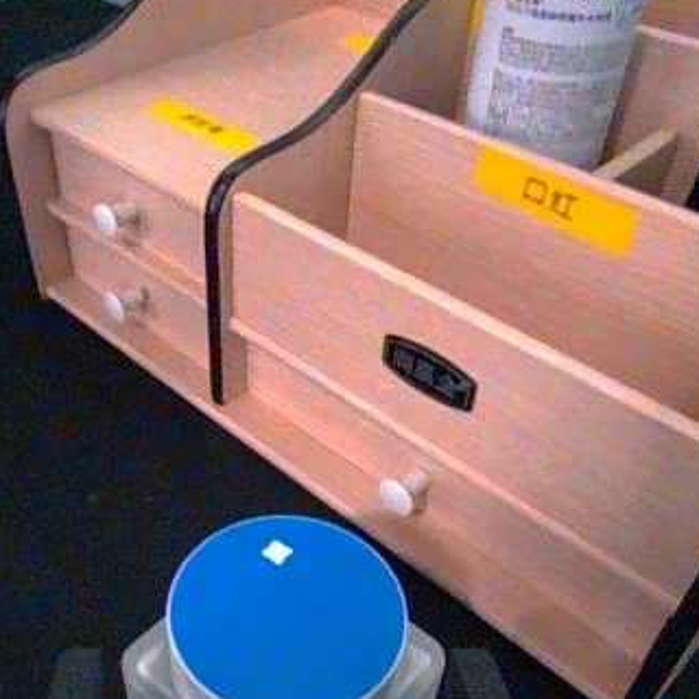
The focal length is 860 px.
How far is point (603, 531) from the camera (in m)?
0.211
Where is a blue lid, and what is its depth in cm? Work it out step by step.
Pixel: (287, 610)
Opposite edges: (169, 617), (405, 617)
Size in pixels = 405 − 169 = 236 px
Real size ≈ 5.2 cm
Distance = focal length × real size / size in pixels = 860 × 5.2 / 236 = 18.9 cm
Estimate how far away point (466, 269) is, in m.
0.277
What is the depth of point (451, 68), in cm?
30.5
